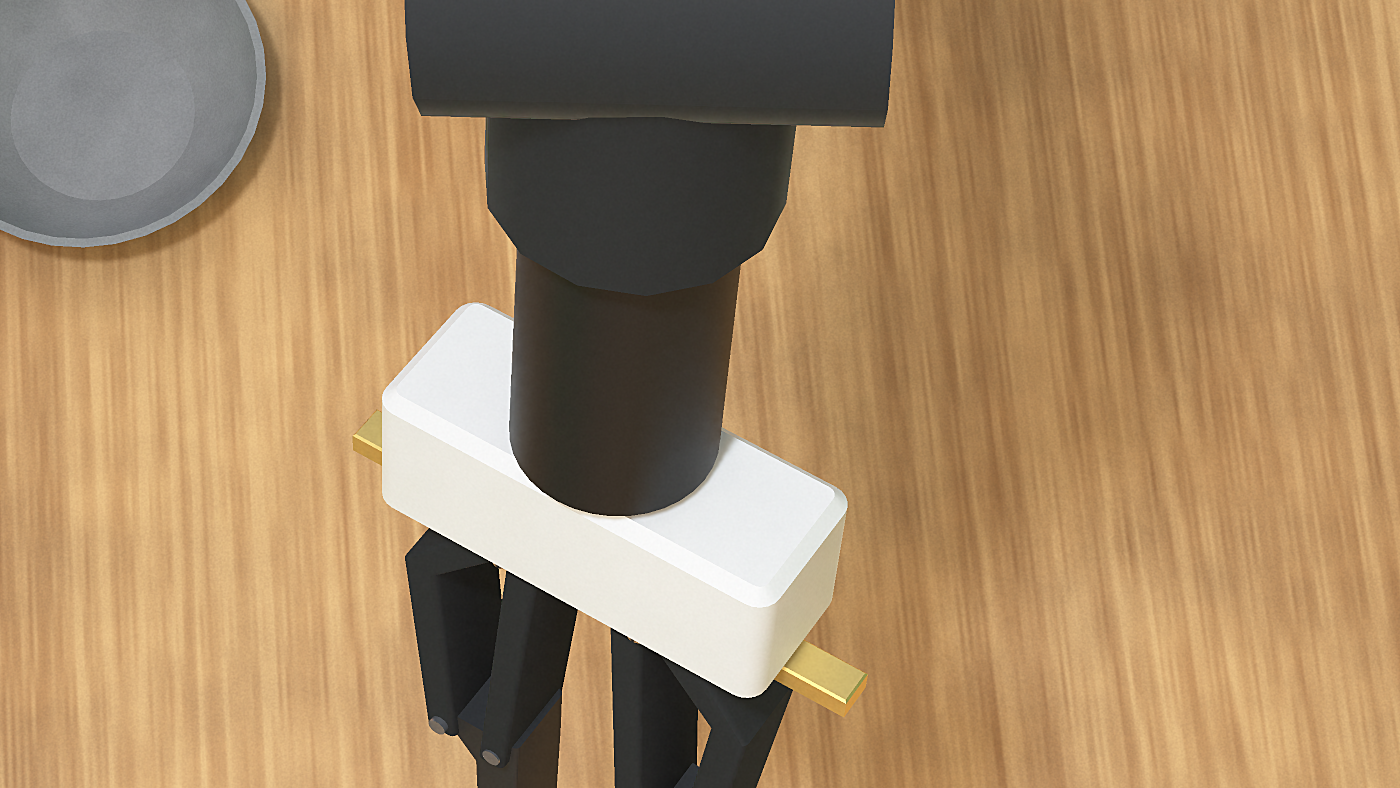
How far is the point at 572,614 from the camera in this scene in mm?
794

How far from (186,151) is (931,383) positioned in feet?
0.86

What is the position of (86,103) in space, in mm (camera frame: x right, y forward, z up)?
(-207, 1188, 98)

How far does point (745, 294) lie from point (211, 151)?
7.26 inches

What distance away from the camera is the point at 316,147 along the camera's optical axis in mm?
1187

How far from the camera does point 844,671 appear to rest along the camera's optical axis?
73.6 cm

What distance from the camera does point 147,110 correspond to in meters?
1.19

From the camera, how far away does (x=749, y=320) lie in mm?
1167

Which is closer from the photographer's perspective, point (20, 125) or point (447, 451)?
point (447, 451)

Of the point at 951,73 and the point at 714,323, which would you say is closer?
the point at 714,323

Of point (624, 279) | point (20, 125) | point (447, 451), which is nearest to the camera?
point (624, 279)

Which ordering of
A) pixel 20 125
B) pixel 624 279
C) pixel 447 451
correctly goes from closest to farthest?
pixel 624 279 → pixel 447 451 → pixel 20 125

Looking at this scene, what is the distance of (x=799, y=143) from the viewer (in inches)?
46.71

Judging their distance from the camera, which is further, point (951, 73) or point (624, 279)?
point (951, 73)

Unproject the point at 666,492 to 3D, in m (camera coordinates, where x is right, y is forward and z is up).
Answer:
(-0.007, 0.705, -0.020)

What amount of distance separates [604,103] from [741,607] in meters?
0.14

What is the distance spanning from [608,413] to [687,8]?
124mm

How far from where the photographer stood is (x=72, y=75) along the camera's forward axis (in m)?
1.19

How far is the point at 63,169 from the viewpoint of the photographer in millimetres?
1180

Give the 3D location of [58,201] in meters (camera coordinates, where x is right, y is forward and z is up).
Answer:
(-0.214, 1.174, 0.064)

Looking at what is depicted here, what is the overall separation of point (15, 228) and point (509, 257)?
16.2 centimetres

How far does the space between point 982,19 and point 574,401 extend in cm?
54.8

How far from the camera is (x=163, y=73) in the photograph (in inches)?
46.90
